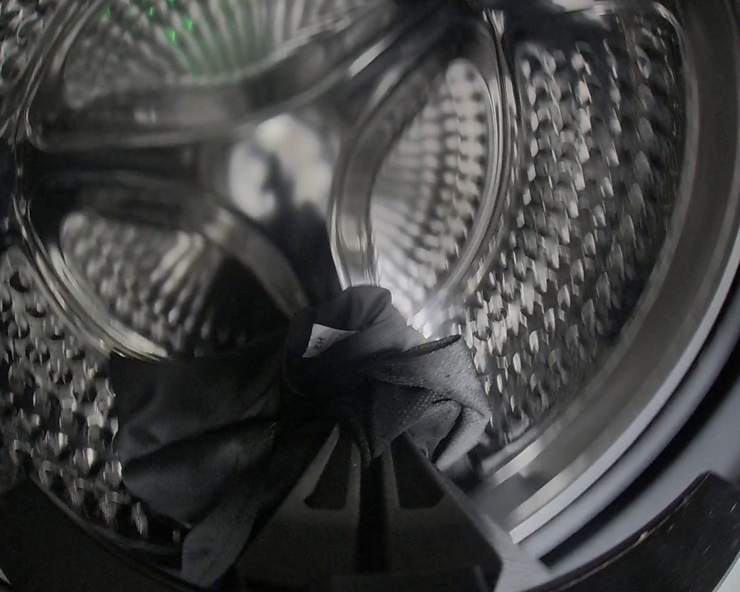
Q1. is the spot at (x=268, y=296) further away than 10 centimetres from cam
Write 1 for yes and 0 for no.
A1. 1

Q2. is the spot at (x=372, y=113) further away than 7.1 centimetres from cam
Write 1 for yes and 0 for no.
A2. 1

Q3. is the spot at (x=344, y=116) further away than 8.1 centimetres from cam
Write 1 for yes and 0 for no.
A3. 1

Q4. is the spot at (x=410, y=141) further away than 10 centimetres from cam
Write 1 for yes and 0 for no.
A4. 1

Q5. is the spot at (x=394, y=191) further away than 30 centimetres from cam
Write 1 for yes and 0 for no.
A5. 0

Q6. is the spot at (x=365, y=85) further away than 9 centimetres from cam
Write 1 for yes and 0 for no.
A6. 1

